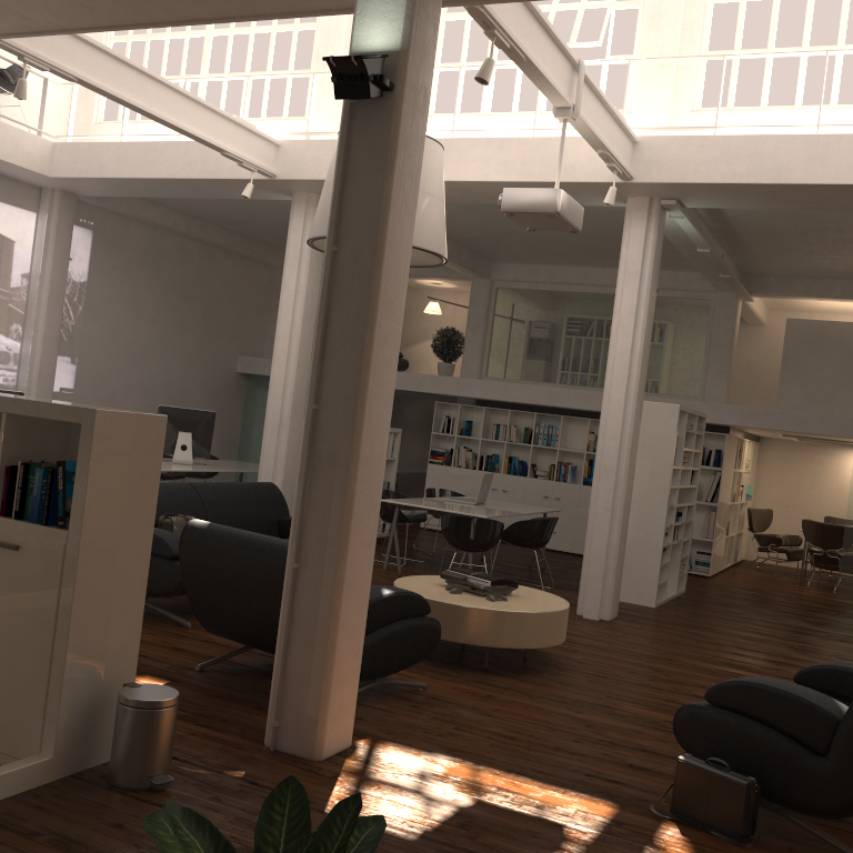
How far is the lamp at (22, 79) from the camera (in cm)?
929.0
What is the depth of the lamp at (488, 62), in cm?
732.9
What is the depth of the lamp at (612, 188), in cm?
1056.3
